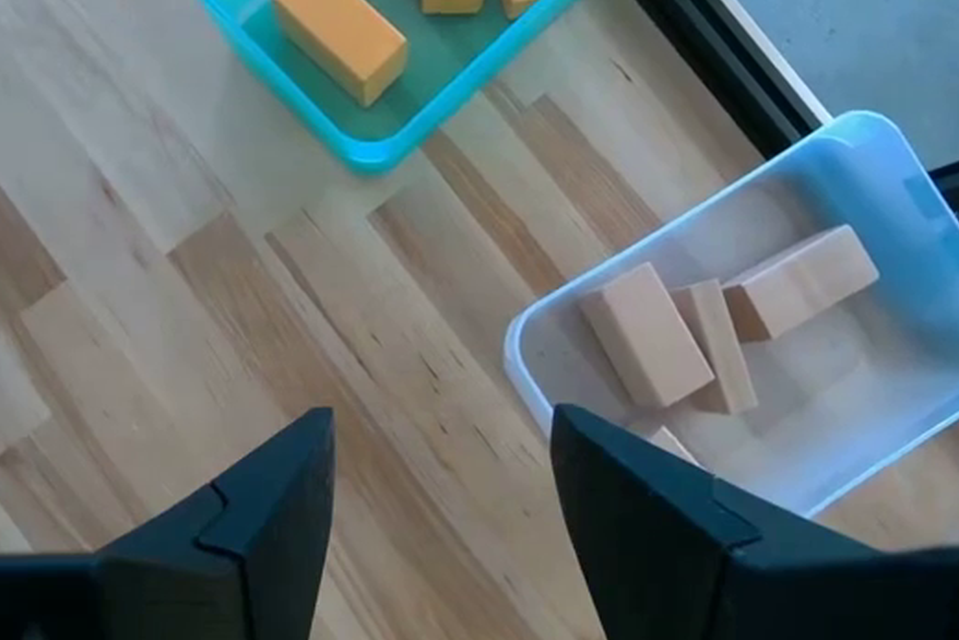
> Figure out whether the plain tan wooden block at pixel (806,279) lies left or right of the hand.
Right
